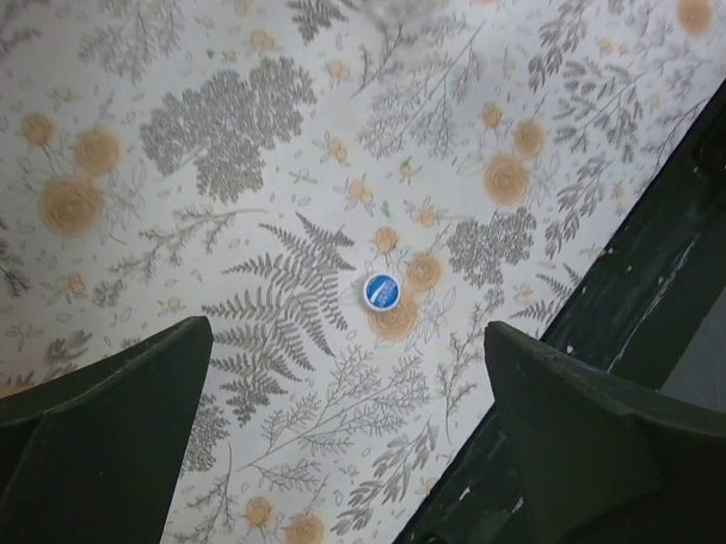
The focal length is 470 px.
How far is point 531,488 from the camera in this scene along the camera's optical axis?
11.3cm

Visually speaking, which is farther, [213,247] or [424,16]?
[424,16]

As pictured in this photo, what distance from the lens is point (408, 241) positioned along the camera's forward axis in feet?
1.20

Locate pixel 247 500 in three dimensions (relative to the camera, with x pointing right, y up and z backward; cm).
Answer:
(-8.3, -16.4, -33.1)

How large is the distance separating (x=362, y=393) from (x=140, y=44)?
297 millimetres

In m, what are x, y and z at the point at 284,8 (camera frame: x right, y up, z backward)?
(-0.059, 0.197, -0.347)

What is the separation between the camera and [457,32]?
1.255ft

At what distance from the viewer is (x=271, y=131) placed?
0.34m

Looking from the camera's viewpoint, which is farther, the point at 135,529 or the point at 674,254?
the point at 674,254

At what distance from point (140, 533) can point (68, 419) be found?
4.5 cm

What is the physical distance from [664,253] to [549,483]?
16.07 inches

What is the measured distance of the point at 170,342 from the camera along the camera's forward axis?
11.8cm

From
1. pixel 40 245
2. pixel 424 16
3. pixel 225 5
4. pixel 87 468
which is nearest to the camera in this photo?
pixel 87 468

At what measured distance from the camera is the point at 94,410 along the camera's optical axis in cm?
8.5

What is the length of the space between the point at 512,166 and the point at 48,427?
0.38 m

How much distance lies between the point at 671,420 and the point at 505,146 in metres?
0.35

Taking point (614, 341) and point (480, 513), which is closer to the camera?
point (480, 513)

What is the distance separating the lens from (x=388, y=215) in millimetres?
363

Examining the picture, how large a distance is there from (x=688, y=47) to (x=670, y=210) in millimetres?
156

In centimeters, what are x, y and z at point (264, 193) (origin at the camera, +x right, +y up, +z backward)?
(-7.2, 5.7, -34.0)

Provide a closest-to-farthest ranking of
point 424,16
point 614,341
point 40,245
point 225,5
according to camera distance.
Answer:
1. point 40,245
2. point 225,5
3. point 424,16
4. point 614,341

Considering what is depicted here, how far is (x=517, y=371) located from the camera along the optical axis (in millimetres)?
122

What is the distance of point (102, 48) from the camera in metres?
0.31
